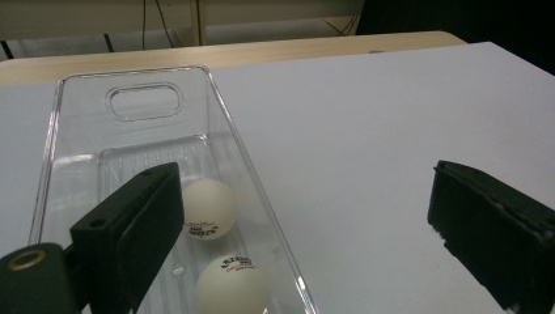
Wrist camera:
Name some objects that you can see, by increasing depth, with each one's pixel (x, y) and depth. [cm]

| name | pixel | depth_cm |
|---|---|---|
| white ping pong ball | [232, 284] | 14.1 |
| white ping pong ball | [210, 206] | 17.5 |
| clear plastic tray | [106, 128] | 23.3 |

